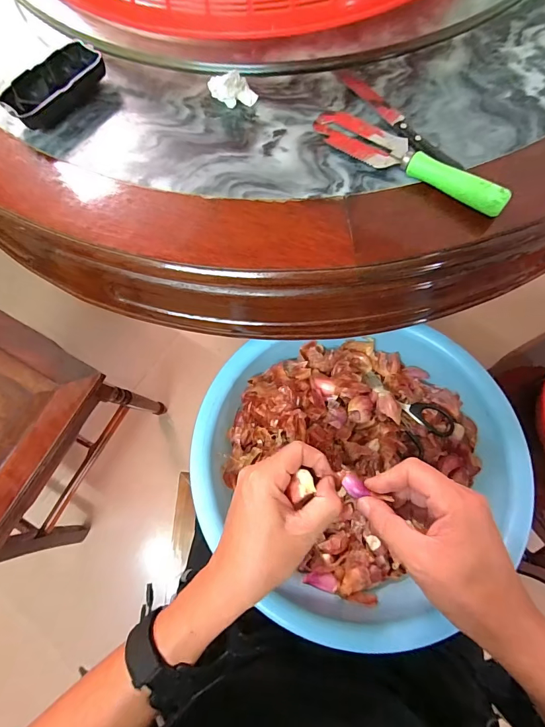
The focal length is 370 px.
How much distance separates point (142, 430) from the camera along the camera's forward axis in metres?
1.060

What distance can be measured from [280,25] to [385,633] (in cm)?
58.6

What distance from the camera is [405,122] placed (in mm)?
371

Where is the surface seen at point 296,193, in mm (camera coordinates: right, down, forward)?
(23, -163, 358)

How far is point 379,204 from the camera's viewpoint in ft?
1.148

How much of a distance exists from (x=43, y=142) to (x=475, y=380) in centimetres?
52.9

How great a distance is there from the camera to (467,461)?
1.420ft

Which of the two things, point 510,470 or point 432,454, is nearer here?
point 510,470

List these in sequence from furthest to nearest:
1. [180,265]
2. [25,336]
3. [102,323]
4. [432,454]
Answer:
[102,323] > [25,336] > [432,454] > [180,265]

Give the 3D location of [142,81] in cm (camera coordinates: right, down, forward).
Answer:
(-14.3, -31.0, 41.2)

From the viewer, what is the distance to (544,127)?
0.368 metres

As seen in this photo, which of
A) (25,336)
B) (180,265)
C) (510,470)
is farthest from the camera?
(25,336)

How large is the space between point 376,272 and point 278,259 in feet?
0.291

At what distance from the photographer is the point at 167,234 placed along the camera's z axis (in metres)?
0.349

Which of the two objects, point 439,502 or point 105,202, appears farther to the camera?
point 105,202

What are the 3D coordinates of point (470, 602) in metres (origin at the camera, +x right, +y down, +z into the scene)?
(0.129, 0.156, 0.244)

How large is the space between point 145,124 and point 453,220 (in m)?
0.327

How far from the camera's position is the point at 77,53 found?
0.395 metres

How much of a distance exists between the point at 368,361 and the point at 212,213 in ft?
0.859

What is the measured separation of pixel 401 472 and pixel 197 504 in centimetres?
21.1

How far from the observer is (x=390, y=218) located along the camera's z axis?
0.344 meters

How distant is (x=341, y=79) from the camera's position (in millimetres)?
399

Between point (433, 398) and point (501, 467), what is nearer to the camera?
point (501, 467)
